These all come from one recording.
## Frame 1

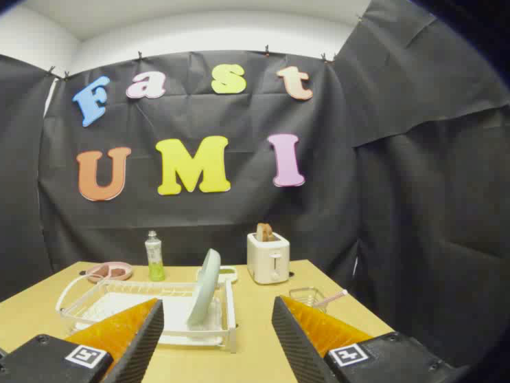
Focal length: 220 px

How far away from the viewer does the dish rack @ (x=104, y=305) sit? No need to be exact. 44 cm
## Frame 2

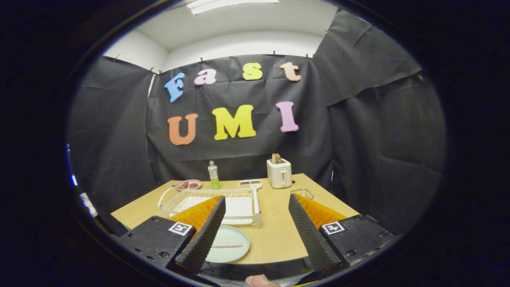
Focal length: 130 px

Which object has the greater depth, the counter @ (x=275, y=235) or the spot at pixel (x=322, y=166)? The spot at pixel (x=322, y=166)
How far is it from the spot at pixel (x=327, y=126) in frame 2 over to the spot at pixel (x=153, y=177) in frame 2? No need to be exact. 177 cm
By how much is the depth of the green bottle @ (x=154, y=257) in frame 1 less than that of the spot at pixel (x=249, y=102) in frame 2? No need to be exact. 33 cm
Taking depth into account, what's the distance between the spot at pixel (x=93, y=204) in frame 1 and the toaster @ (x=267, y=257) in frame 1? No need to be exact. 90 cm
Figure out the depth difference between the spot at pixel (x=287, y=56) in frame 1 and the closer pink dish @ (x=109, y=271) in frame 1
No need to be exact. 48 cm
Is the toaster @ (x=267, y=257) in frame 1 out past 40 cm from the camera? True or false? True
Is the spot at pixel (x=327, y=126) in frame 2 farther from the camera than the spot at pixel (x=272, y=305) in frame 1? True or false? True
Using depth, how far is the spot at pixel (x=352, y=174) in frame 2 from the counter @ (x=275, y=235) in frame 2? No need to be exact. 81 cm
